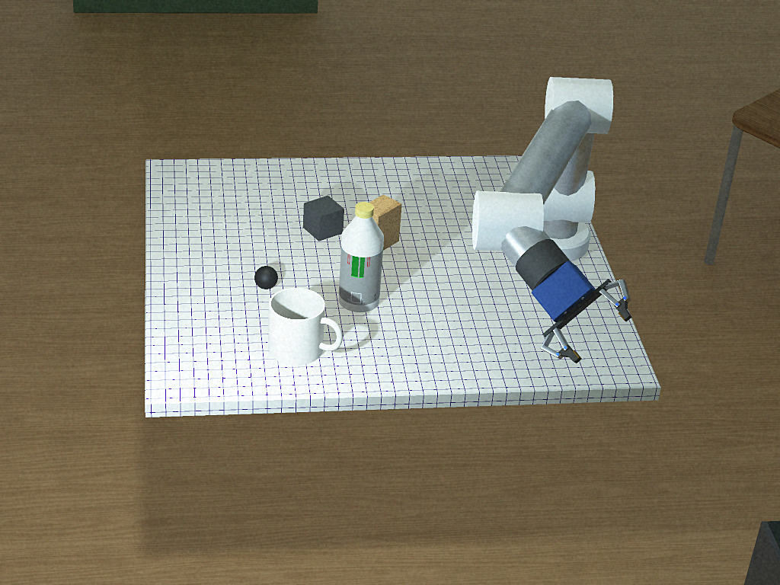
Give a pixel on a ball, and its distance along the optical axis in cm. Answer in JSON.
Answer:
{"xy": [266, 277], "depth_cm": 258.6}

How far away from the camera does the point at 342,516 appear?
11.021 feet

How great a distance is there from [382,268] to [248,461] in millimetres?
955

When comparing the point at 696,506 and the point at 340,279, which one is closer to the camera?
the point at 340,279

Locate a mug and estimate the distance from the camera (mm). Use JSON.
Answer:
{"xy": [298, 327], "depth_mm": 2407}

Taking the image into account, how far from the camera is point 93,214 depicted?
167.93 inches

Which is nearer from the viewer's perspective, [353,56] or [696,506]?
[696,506]

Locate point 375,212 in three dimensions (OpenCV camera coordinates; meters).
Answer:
(-0.024, -0.138, 2.680)

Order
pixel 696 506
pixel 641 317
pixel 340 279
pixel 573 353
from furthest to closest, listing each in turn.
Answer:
1. pixel 641 317
2. pixel 696 506
3. pixel 340 279
4. pixel 573 353

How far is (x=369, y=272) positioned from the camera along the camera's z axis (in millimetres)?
2532

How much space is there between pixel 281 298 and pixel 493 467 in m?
1.195

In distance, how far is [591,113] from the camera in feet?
8.361

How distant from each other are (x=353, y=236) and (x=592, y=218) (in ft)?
6.613

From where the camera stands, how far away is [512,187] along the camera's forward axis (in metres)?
2.400

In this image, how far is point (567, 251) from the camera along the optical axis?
2.718 metres

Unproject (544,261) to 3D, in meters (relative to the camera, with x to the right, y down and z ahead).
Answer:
(0.232, -0.046, 2.323)

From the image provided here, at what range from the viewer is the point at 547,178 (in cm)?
243.2

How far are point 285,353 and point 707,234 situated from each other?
2228 mm

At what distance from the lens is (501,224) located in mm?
2350
